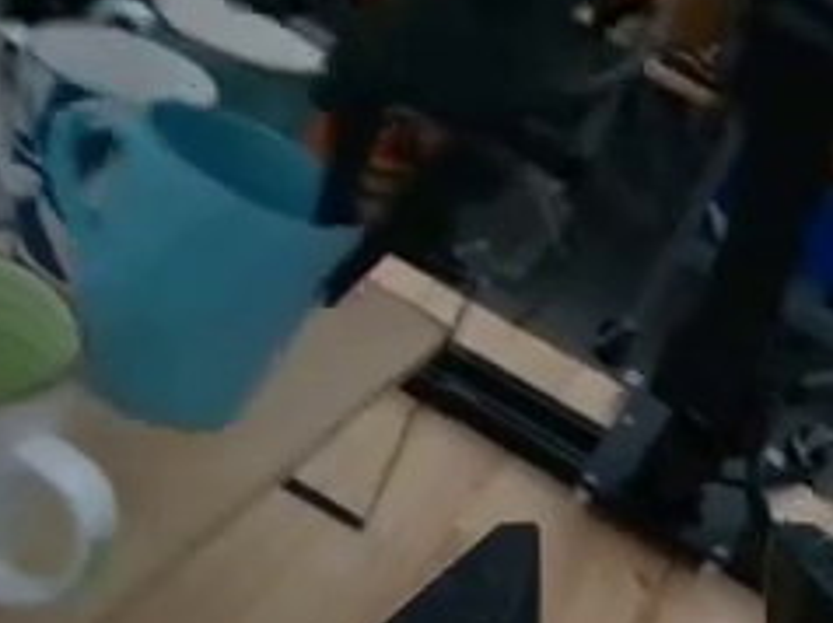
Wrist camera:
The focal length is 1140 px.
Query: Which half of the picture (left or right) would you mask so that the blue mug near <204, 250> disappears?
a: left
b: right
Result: a
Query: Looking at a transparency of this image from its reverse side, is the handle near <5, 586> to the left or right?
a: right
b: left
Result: a
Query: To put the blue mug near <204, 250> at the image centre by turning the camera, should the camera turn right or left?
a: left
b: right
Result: a
